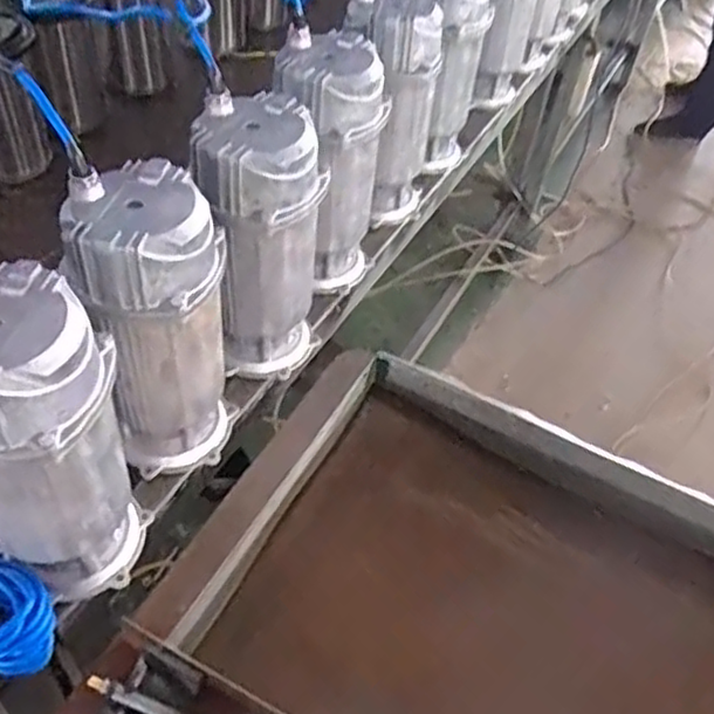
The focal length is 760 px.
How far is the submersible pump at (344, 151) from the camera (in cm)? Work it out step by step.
Edge pixels: (293, 25), (348, 289)
True size ~ 32.8 cm
Size in the image = sqrt((348 - 293)**2 + (289 - 25)**2) = 270 px
Depth = focal length * true size / size in the image = 760 * 32.8 / 270 = 92.3 cm
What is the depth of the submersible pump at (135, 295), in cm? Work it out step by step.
Edge pixels: (140, 159), (146, 478)
True size ~ 29.9 cm
Size in the image = sqrt((146 - 140)**2 + (478 - 159)**2) = 319 px
Depth = focal length * true size / size in the image = 760 * 29.9 / 319 = 71.2 cm
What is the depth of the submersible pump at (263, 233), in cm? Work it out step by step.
Edge pixels: (227, 89), (278, 373)
True size ~ 30.8 cm
Size in the image = sqrt((278 - 227)**2 + (373 - 89)**2) = 289 px
Depth = focal length * true size / size in the image = 760 * 30.8 / 289 = 81.0 cm
